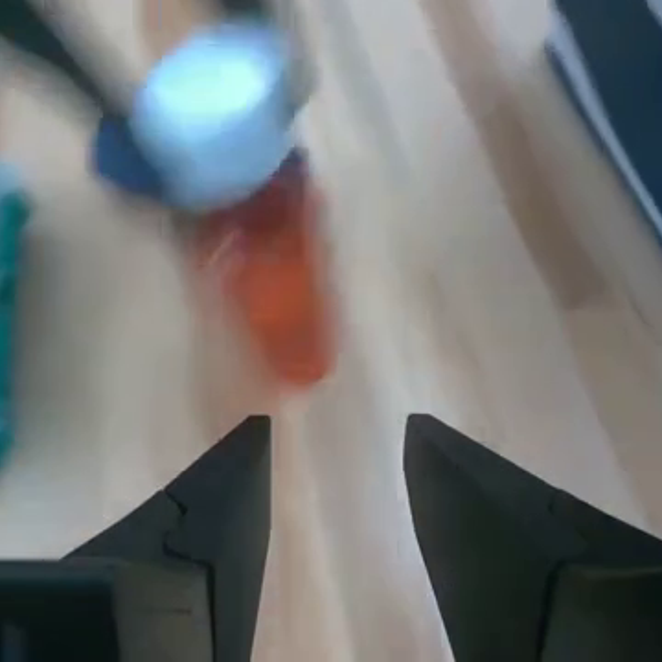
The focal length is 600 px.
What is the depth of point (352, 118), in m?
0.341
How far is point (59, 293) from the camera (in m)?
0.299
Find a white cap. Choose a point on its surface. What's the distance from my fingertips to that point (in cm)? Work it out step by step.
Where the fingertips would meet: at (338, 437), depth: about 10.9 cm
White cap: at (212, 107), depth: about 11.9 cm
Forward = object depth - fingertip depth = 11.9 - 10.9 = 1.0 cm
Right of the fingertips: about -2.4 cm
Down from the fingertips: about -6.4 cm
Distance = sqrt(forward^2 + right^2 + down^2) = sqrt(1.0^2 + (-2.4)^2 + (-6.4)^2) = 6.9 cm
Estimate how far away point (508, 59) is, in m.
0.358
